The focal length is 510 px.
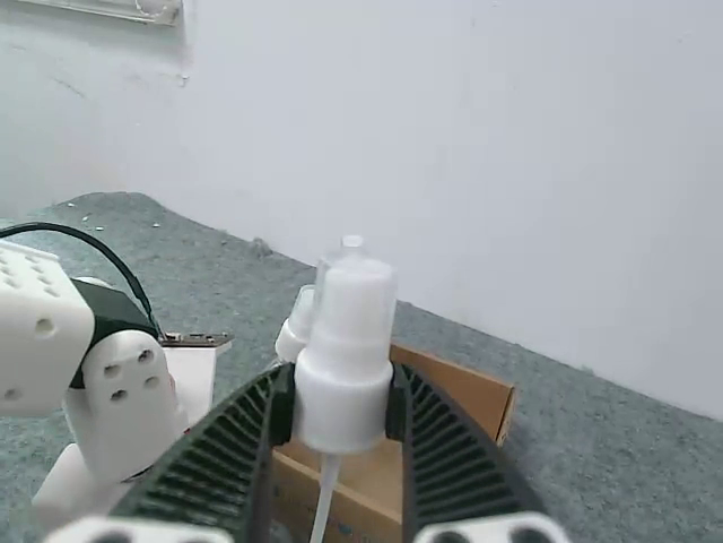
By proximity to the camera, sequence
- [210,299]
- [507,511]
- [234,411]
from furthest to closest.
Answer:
[210,299] > [234,411] > [507,511]

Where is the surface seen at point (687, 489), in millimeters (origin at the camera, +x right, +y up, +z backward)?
(244, -168, -395)

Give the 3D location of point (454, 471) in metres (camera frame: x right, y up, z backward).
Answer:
(0.014, -0.035, -0.089)

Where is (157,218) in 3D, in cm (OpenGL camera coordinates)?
(-33.6, 8.3, -80.0)

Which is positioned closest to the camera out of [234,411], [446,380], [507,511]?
[507,511]

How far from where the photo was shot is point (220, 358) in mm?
493

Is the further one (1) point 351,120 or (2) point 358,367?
(1) point 351,120

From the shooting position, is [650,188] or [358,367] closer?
[358,367]

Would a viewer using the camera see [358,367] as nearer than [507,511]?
No

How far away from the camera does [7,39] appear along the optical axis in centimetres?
93.3

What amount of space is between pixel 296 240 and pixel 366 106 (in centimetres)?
22.7

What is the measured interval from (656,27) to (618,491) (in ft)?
1.317

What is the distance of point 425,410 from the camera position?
11.0 centimetres

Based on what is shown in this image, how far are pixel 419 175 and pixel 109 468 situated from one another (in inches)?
19.46

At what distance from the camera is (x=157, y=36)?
2.481 feet

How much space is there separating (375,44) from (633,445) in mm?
495

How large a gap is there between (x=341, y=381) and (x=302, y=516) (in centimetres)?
22.8

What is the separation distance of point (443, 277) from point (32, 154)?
87.8 centimetres

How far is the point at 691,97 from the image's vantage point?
468 millimetres

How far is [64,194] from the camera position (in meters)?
1.001

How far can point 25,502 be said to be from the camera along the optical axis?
1.043ft

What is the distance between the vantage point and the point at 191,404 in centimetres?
24.3

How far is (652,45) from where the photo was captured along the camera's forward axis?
0.470 m
